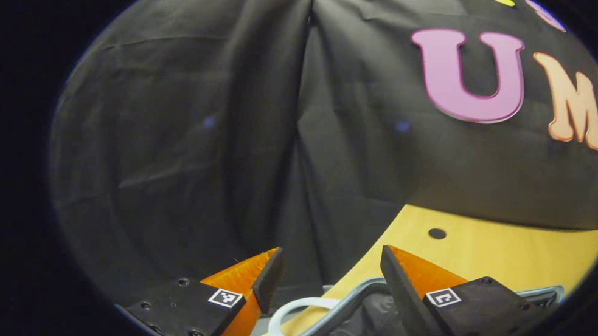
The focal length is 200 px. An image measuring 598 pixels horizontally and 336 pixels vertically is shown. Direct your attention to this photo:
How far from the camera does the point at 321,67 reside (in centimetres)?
52.1

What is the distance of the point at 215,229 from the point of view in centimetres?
55.2

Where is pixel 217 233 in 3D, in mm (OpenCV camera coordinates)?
(-271, 234, 558)

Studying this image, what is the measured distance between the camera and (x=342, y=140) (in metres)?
0.559

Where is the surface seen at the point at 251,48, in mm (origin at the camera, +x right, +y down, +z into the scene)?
(-171, -423, 498)

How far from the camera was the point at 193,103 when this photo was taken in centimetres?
46.0

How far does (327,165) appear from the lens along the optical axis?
2.044 ft

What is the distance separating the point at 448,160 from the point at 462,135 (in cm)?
8.1

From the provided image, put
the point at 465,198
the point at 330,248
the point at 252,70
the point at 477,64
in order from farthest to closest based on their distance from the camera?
the point at 330,248 → the point at 252,70 → the point at 465,198 → the point at 477,64

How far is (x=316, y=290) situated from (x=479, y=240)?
751mm

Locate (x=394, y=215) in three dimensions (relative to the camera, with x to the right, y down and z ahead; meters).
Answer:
(0.290, 0.169, 0.531)

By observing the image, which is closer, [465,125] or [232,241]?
[465,125]

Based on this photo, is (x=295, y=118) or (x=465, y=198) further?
(x=295, y=118)

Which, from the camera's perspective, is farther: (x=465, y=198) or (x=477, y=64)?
(x=465, y=198)

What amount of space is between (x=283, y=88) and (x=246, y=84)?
12.7 centimetres

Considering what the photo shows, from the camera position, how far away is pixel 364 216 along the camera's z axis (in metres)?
0.598

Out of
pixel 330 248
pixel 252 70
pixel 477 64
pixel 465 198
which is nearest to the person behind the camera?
pixel 477 64

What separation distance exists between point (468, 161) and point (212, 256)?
821 mm

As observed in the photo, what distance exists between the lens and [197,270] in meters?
0.516

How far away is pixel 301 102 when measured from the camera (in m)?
0.607

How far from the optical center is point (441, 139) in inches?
14.59

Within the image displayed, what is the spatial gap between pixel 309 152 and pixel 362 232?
366 millimetres

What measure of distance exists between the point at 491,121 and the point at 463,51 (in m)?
0.207
